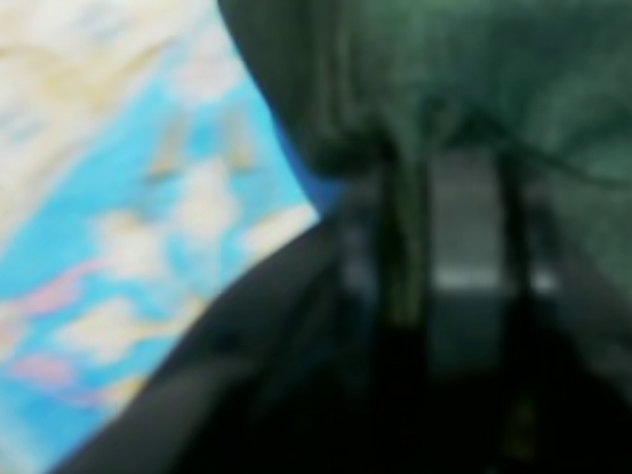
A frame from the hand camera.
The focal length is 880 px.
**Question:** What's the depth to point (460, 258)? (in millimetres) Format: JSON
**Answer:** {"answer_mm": 95}

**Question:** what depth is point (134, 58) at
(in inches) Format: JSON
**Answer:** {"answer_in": 7.6}

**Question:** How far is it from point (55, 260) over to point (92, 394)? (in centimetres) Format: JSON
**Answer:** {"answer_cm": 2.9}

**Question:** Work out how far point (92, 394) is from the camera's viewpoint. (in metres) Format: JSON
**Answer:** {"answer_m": 0.191}

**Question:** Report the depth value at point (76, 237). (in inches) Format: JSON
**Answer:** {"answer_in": 7.6}

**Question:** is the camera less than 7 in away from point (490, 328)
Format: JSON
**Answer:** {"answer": true}

